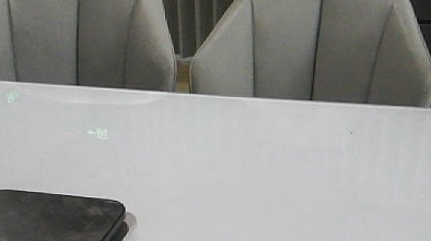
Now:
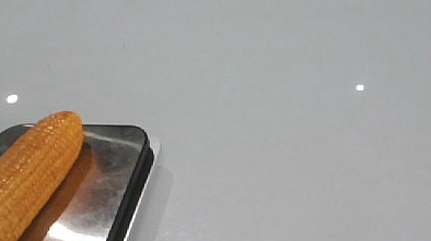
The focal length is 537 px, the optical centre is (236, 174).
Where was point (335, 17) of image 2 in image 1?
[310, 153]
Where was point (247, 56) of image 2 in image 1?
[228, 171]
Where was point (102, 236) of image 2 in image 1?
out of view
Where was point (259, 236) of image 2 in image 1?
out of view
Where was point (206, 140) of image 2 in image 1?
[179, 228]
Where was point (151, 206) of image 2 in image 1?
out of view
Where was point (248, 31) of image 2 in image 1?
[232, 153]
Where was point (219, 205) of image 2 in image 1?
out of view
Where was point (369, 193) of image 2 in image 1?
out of view
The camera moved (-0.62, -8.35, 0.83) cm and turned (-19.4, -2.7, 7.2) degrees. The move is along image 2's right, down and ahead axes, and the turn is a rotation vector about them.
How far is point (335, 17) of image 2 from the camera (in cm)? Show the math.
Same point in image 1: (310, 153)
Lens distortion: small
Corrected for the turn = (310, 153) rotated by (19.4, 2.7, -7.2) degrees = (327, -52)
Parallax in y = -52 - 17 = -69 px
Pixels from centre = -52 - 174 = -226 px
Depth = (focal length * move down - pixels from centre * move ahead) / parallax = (537 * (-8.35) - (-226) * 0.83) / (-69) = (-4483.95 - (-187.58)) / (-69) = -4296.37 / (-69) = 62.3 cm
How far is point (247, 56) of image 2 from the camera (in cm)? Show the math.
Same point in image 1: (228, 171)
Lens distortion: small
Corrected for the turn = (228, 171) rotated by (19.4, 2.7, -7.2) degrees = (241, -19)
Parallax in y = -19 - 56 = -75 px
Pixels from centre = -19 - 174 = -193 px
Depth = (focal length * move down - pixels from centre * move ahead) / parallax = (537 * (-8.35) - (-193) * 0.83) / (-75) = (-4483.95 - (-160.19)) / (-75) = -4323.76 / (-75) = 57.7 cm
